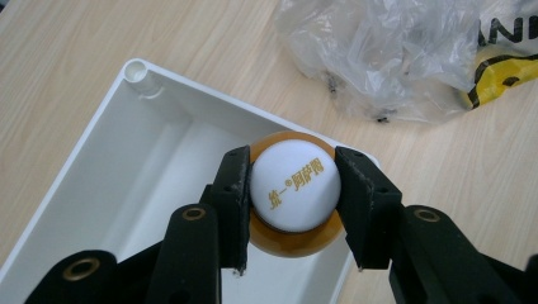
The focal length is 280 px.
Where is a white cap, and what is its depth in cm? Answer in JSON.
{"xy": [296, 185], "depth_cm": 8.6}
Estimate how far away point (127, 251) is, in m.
0.249
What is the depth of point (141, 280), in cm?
6.3
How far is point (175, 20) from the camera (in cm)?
29.7
